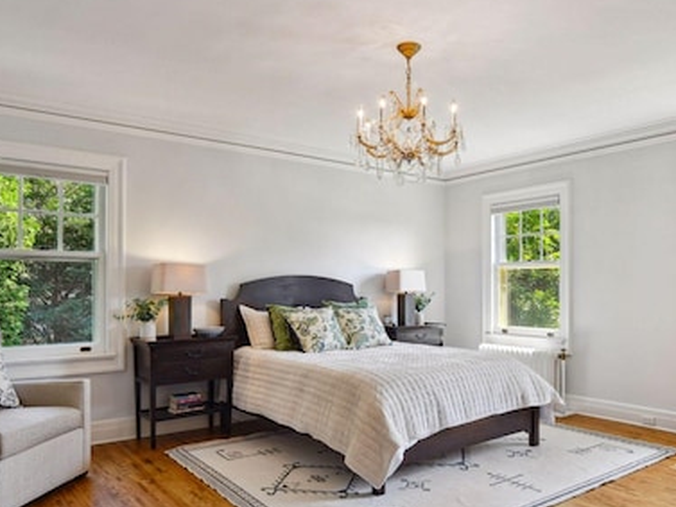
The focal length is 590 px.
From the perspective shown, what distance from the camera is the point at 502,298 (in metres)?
6.01

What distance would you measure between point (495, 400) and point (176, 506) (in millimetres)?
2016

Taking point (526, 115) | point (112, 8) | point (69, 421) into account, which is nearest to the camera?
point (112, 8)

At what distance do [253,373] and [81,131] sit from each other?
2191mm

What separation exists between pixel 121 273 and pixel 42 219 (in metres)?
0.65

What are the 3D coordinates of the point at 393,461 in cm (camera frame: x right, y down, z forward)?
(31, 113, 308)

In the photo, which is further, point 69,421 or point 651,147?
point 651,147

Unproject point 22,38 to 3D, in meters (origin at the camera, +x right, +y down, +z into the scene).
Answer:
(-1.67, -1.14, 3.40)

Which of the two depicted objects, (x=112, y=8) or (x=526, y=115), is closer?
(x=112, y=8)

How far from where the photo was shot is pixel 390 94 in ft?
13.2

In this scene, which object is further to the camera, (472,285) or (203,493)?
(472,285)

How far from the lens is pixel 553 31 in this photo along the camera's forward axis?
3023mm

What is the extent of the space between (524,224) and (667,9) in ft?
10.5

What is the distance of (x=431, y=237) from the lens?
6512mm

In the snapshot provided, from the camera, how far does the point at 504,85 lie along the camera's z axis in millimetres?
3842

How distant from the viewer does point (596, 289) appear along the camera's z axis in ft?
16.6

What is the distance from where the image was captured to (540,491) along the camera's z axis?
3171mm

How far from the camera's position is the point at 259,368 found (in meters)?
4.39

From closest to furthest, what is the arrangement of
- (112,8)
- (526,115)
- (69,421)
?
1. (112,8)
2. (69,421)
3. (526,115)

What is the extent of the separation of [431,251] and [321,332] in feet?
7.34

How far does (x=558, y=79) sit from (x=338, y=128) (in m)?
1.87

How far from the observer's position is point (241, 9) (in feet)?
9.60

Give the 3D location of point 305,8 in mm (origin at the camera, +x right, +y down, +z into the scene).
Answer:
(-139, -1146, 2877)
